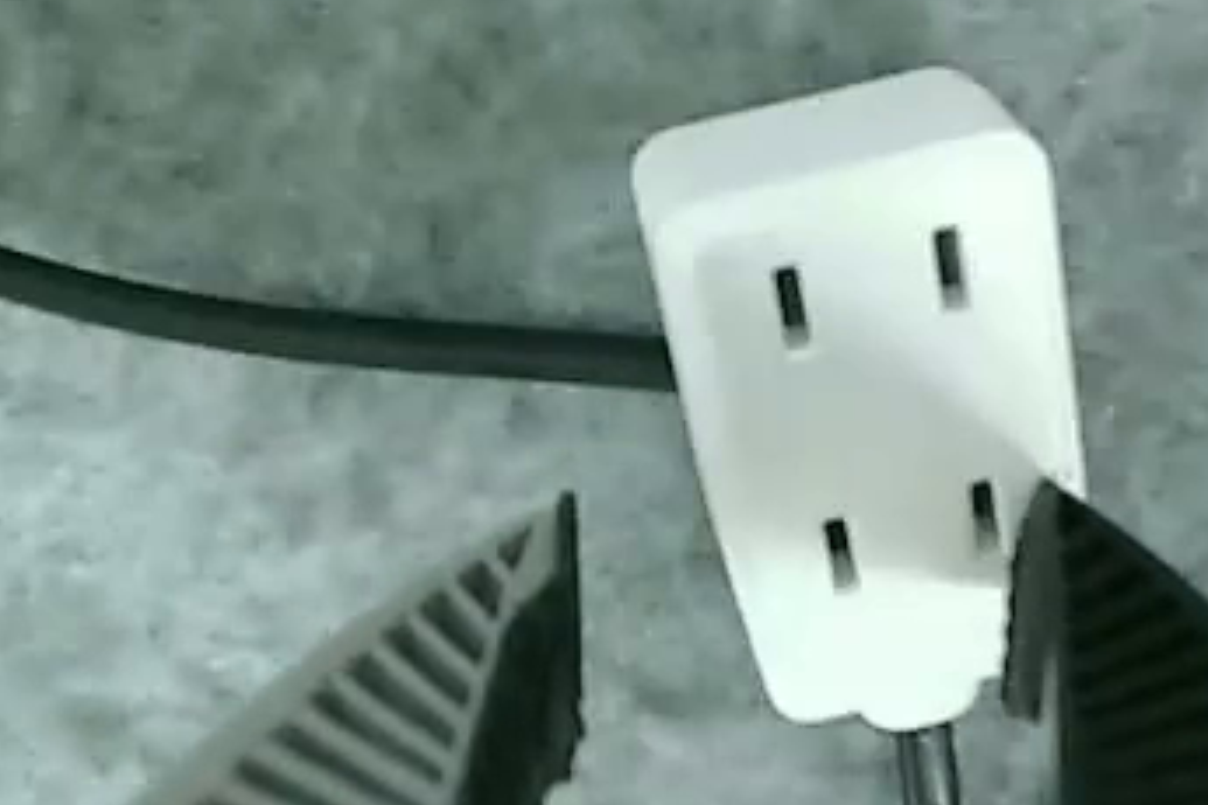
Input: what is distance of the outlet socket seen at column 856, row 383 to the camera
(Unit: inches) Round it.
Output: 5 inches.
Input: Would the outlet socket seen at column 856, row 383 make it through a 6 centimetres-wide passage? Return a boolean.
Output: True
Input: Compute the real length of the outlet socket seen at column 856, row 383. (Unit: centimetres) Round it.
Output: 5 centimetres.
